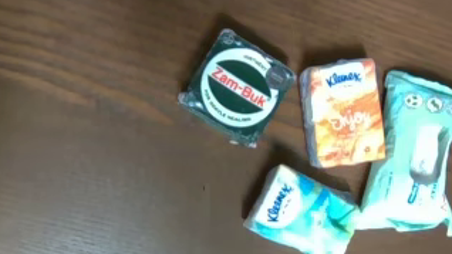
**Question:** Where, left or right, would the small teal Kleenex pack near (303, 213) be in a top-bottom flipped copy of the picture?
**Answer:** right

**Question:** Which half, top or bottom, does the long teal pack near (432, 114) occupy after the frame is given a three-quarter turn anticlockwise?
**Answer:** bottom

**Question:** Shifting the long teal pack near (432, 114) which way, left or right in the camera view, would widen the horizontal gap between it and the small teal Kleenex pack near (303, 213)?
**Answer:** right

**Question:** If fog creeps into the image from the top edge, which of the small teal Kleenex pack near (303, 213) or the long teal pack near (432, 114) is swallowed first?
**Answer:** the long teal pack

